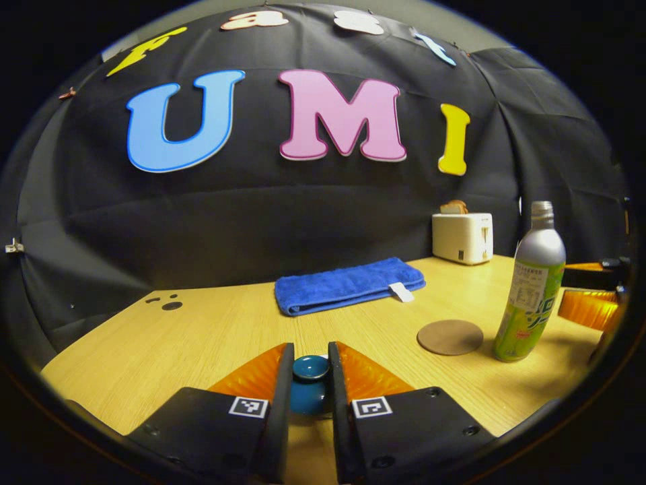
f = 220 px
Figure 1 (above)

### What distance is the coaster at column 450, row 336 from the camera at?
0.217 m.

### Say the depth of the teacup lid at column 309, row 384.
0.100 m.

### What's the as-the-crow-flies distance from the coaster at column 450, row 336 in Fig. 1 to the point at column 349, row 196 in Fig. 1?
0.412 m.

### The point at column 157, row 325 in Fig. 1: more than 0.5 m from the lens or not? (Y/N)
N.

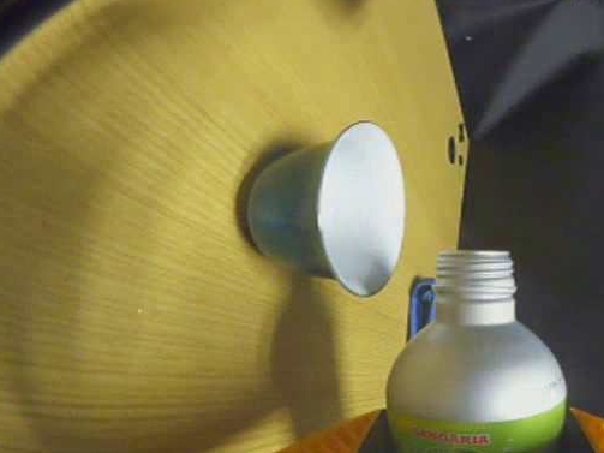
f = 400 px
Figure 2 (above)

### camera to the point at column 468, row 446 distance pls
0.089 m.

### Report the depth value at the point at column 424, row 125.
0.365 m.

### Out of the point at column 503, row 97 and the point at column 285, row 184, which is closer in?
The point at column 285, row 184.

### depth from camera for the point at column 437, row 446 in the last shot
0.095 m.

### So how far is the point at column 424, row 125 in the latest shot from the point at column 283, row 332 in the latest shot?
0.285 m.

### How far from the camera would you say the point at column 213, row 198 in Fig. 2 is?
0.144 m.

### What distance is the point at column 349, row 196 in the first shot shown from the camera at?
0.517 m.

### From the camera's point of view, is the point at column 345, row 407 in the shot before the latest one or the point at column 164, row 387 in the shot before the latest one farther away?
The point at column 164, row 387 in the shot before the latest one.

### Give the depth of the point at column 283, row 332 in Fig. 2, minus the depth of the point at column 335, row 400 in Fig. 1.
0.106 m.

